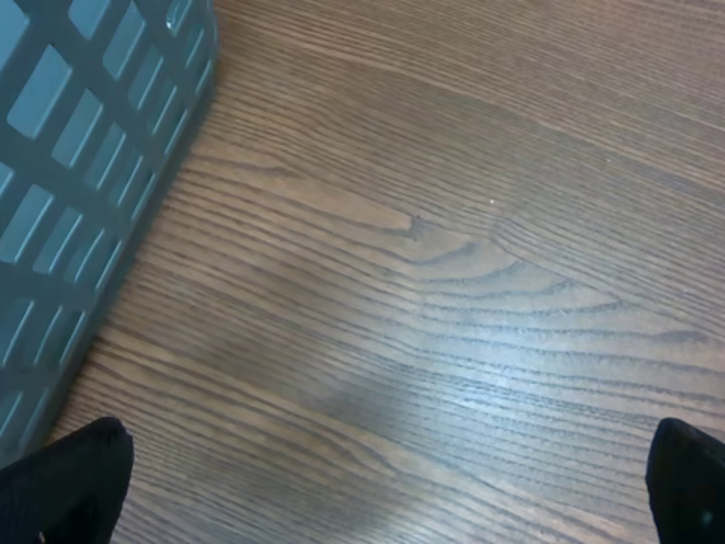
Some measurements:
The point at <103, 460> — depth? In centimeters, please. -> 8.8
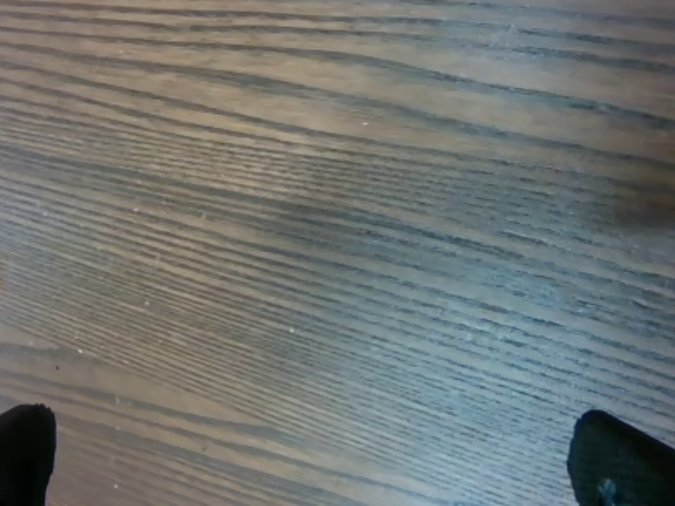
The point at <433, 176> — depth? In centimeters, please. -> 13.2
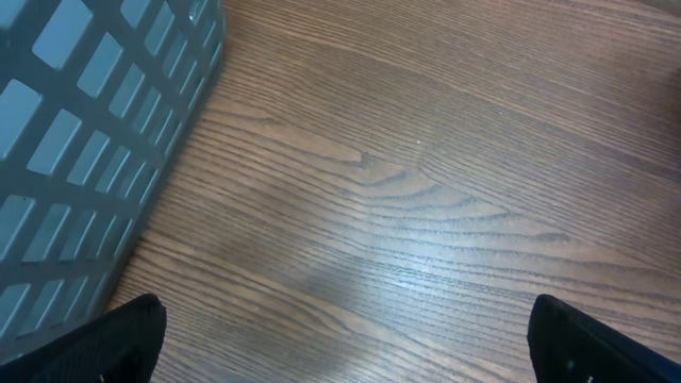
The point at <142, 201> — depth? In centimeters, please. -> 22.5
